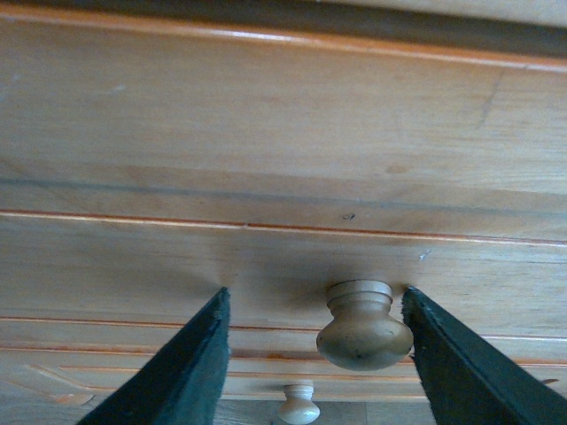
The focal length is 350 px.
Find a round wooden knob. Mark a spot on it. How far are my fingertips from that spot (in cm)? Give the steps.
Where the fingertips would meet: at (311, 296), depth ~ 10.0 cm
Round wooden knob: at (362, 327), depth ~ 8.8 cm
Forward = object depth - fingertip depth = 8.8 - 10.0 = -1.2 cm
Right of the fingertips ~ 1.2 cm
Down from the fingertips ~ 0.5 cm
Distance = sqrt(forward**2 + right**2 + down**2) = sqrt((-1.2)**2 + 1.2**2 + 0.5**2) = 1.8 cm
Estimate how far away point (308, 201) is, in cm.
6.5
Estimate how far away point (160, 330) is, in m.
0.13
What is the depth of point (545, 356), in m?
0.17
